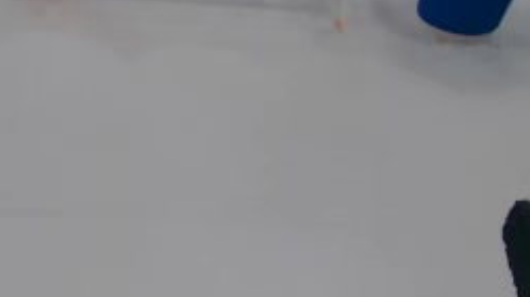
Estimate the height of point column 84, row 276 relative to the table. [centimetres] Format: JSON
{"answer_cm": 0.0}

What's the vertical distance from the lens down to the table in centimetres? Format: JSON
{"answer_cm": 22.6}

